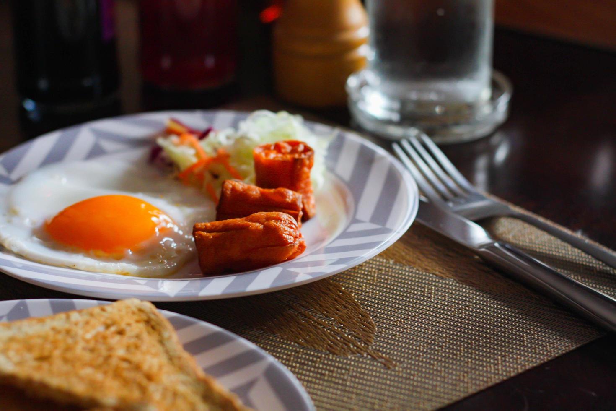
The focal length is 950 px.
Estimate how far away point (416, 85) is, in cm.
51.4
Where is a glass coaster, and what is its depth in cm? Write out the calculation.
Position in the image: (426, 113)
Edges: (350, 110), (506, 115)
Size in the image = sqrt((506 - 350)^2 + (115 - 110)^2) = 156 px
Real size: about 8.5 cm
Distance from the camera = focal length * real size / size in the image = 950 * 8.5 / 156 = 51.8 cm
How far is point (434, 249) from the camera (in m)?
0.403
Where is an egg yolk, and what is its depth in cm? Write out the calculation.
Position in the image: (107, 225)
Edges: (45, 228), (172, 221)
Size in the image = sqrt((172 - 45)^2 + (228 - 221)^2) = 127 px
Real size: about 5.2 cm
Distance from the camera = focal length * real size / size in the image = 950 * 5.2 / 127 = 38.9 cm
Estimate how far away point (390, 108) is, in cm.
51.8
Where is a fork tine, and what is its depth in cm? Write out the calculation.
Position in the image: (425, 170)
Edges: (402, 140), (449, 199)
Size in the image = sqrt((449 - 402)^2 + (199 - 140)^2) = 75 px
Real size: about 3.6 cm
Distance from the camera = focal length * real size / size in the image = 950 * 3.6 / 75 = 45.6 cm
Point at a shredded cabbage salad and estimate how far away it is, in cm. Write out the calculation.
Position in the image: (236, 148)
Edges: (165, 156), (331, 136)
Size in the image = sqrt((331 - 165)^2 + (156 - 136)^2) = 167 px
Real size: about 8.0 cm
Distance from the camera = focal length * real size / size in the image = 950 * 8.0 / 167 = 45.5 cm
